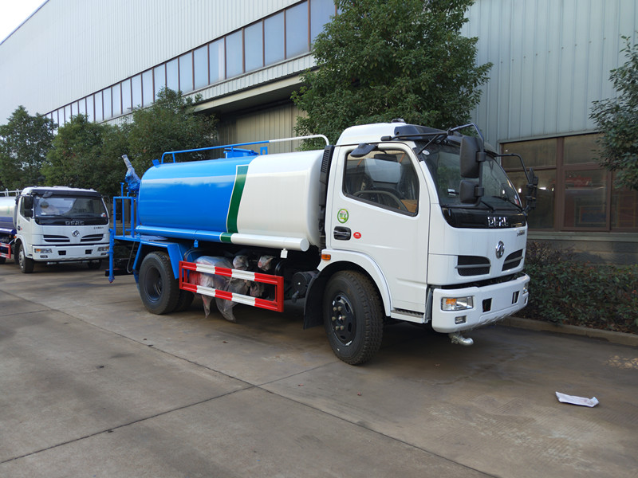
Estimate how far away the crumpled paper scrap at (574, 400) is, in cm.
388.0
